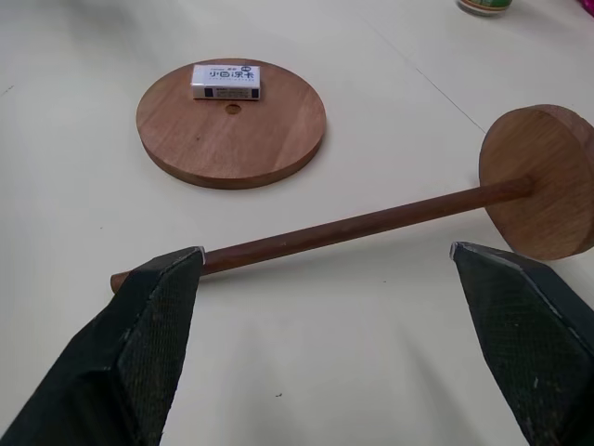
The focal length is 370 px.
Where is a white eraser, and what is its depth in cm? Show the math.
Position in the image: (213, 81)
Endpoints: (191, 81), (259, 83)
Span in the image = sqrt((259 - 191)^2 + (83 - 81)^2) = 68 px
Actual span: about 5.1 cm
Distance = focal length * actual span / span in the image = 370 * 5.1 / 68 = 27.7 cm
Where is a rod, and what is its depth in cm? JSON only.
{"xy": [251, 253], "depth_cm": 19.6}
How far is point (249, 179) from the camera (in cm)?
24.3
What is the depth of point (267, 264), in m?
0.220
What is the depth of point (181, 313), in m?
0.084
